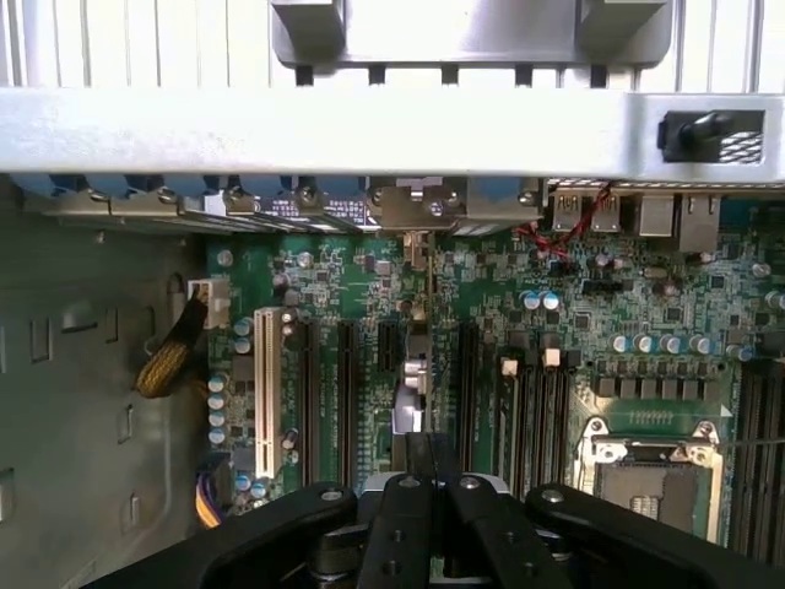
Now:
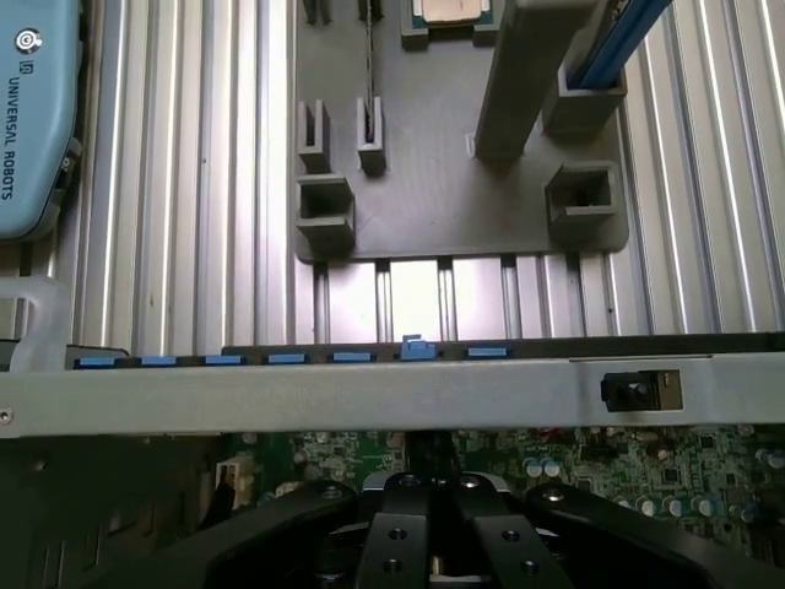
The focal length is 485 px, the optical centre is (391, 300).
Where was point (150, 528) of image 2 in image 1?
[114, 335]
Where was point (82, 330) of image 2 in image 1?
hidden
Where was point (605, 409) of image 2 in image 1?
[660, 158]
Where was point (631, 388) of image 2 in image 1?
[701, 125]
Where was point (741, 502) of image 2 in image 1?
[740, 342]
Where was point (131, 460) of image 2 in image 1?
[83, 256]
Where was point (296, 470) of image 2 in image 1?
[275, 295]
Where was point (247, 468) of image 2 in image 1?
[222, 290]
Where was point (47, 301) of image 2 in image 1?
out of view
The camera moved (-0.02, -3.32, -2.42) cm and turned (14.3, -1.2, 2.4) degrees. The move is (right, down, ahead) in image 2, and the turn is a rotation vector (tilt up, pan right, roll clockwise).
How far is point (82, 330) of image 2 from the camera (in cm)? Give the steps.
Match in image 1: hidden, so can't triangulate
Depth ≈ 30.9 cm
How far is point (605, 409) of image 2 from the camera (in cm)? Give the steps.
Match in image 1: (660, 158)
Lens distortion: small
Without the rotation = (660, 158) rotated by (-14.3, 1.2, -2.4) degrees = (658, 271)
Disparity in y = 271 - 409 = -138 px
Pixels from centre = 271 - 300 = -29 px
Depth = (focal length · move down - pixels from centre · move ahead) / disparity = (485 · (-3.32) - (-29) · (-2.42)) / (-138) = (-1610.2 - 70.18) / (-138) = -1680.38 / (-138) = 12.2 cm
